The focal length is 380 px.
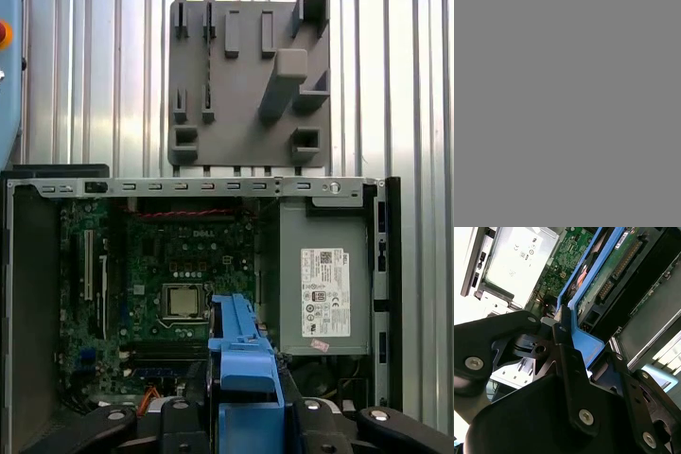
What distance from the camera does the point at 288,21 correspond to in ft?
1.606

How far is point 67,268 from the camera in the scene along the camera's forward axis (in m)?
0.461

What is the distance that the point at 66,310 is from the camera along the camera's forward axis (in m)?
0.459

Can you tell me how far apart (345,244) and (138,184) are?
0.187 meters

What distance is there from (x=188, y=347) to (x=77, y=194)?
0.243 m

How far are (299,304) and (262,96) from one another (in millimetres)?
284

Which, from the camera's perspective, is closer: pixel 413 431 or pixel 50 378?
pixel 413 431

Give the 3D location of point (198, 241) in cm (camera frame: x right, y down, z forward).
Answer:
(-3.6, 1.8, 46.9)

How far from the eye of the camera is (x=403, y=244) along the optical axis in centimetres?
49.4

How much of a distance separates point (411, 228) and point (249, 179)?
28.7cm

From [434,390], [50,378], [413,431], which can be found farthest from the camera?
[434,390]

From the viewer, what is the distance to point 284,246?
332mm

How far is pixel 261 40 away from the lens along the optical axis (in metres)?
0.485

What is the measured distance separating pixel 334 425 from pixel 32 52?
557mm

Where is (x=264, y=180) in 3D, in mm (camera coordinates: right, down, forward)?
(31, -40, 319)

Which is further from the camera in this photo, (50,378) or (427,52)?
(427,52)

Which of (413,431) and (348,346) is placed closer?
(413,431)

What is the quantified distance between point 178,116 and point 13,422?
0.366m

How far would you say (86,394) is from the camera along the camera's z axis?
1.469 feet

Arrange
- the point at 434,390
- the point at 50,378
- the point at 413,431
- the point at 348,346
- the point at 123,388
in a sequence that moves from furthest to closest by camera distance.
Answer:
the point at 434,390, the point at 123,388, the point at 50,378, the point at 348,346, the point at 413,431

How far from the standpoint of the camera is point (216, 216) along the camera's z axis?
1.545 feet

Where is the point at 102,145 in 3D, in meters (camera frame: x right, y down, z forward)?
(-0.161, -0.106, 0.482)

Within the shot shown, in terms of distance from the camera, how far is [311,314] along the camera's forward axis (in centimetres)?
33.0
